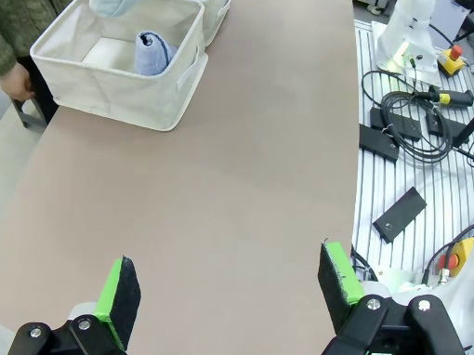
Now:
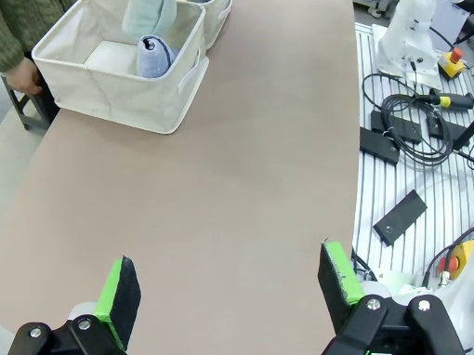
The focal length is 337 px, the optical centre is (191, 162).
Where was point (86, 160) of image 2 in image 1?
[85, 158]
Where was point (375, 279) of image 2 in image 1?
[374, 277]
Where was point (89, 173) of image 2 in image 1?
[88, 171]
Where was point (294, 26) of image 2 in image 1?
[293, 23]
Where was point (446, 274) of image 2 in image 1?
[446, 272]
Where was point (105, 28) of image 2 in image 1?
[103, 25]
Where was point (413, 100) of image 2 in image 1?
[412, 97]
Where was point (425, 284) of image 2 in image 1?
[424, 282]
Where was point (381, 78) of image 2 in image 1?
[380, 75]
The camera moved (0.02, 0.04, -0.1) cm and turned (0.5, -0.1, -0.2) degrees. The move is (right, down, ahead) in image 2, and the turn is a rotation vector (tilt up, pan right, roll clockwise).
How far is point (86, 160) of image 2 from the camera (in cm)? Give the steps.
Match in image 1: (85, 158)
Lens distortion: small
Without the rotation = (85, 158) rotated by (-0.5, 0.1, 0.2) degrees = (86, 161)
Parallax in y = 161 - 160 = 1 px, too small to triangulate
Estimated depth ≈ 59.7 cm
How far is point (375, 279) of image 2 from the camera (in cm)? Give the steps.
Match in image 1: (374, 277)
Lens distortion: too large to triangulate
Estimated depth ≈ 58.2 cm
